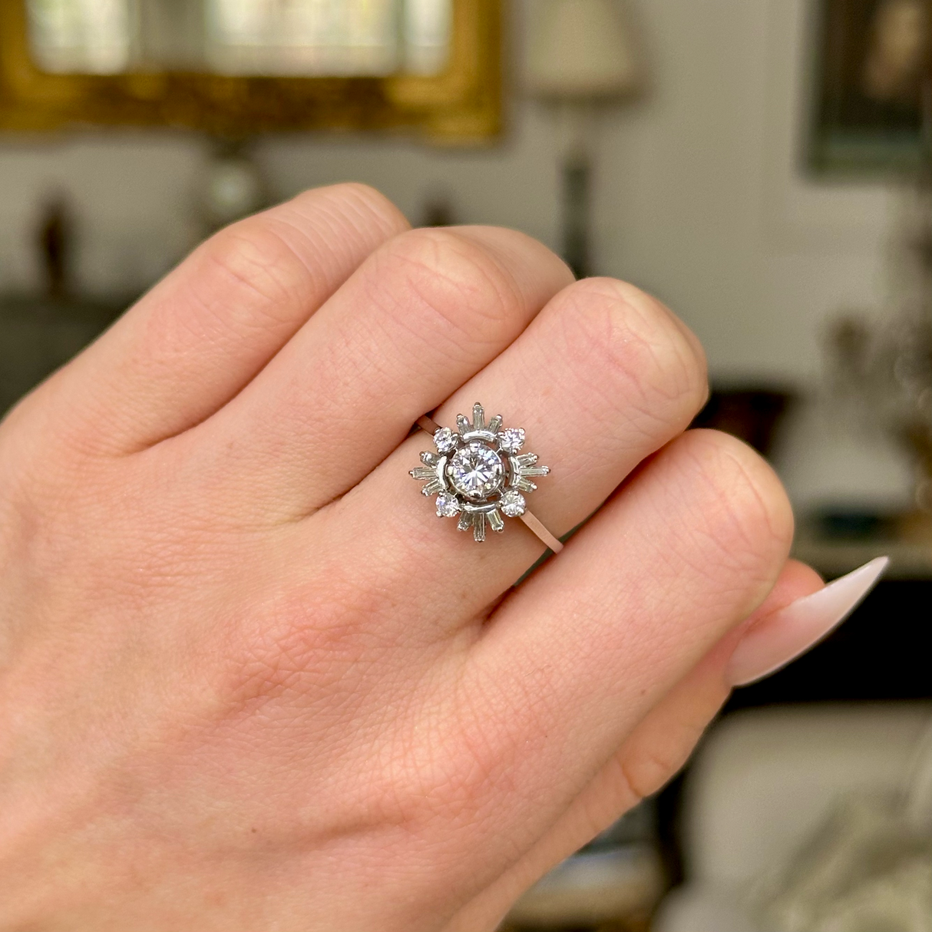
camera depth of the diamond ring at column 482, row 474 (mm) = 146
